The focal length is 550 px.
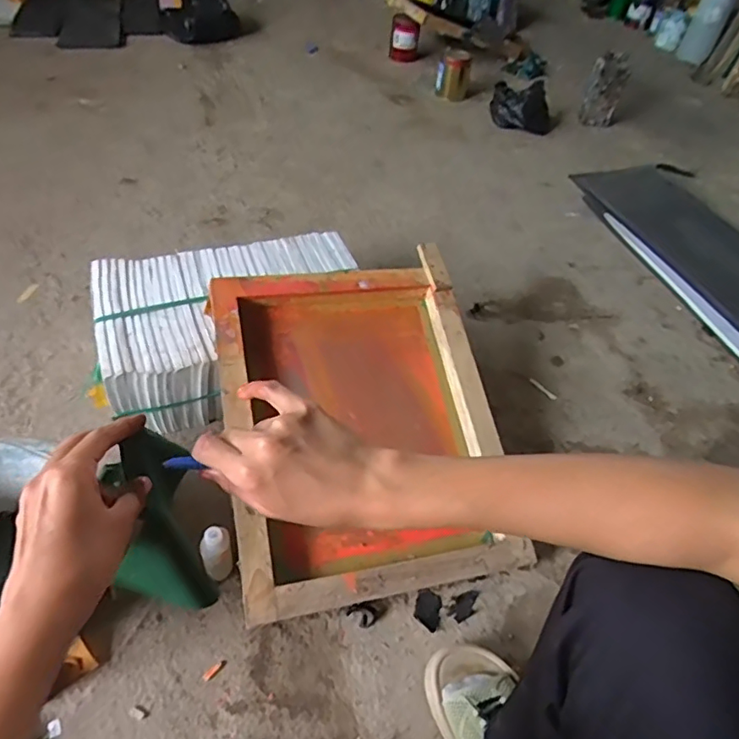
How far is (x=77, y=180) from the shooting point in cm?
126.8

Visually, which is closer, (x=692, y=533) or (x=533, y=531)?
(x=692, y=533)

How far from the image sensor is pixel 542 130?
1677mm

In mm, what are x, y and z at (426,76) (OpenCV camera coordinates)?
(206, -1058, 1978)

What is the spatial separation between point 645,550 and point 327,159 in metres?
1.377

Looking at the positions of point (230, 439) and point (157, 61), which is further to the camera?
point (157, 61)

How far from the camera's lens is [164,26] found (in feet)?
6.645

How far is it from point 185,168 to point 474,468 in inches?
50.32

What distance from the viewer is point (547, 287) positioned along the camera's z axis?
45.90 inches

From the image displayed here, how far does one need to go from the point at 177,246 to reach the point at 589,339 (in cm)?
87.4

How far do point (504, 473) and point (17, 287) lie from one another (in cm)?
104.5

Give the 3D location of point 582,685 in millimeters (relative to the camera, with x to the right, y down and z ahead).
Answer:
(125, 186, 323)

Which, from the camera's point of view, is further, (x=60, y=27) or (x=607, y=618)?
(x=60, y=27)

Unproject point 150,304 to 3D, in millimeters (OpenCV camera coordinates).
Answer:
(-334, -99, 838)

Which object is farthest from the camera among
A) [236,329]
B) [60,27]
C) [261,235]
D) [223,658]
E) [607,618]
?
[60,27]

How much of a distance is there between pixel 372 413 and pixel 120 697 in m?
0.444

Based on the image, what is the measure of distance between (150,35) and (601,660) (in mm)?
2350

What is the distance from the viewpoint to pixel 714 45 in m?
2.087

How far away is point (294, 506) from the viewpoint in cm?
32.4

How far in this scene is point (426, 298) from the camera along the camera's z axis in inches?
34.79

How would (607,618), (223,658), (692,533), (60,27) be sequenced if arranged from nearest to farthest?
(692,533)
(607,618)
(223,658)
(60,27)

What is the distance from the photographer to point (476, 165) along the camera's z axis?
60.28 inches

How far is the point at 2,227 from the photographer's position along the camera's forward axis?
115.2 cm
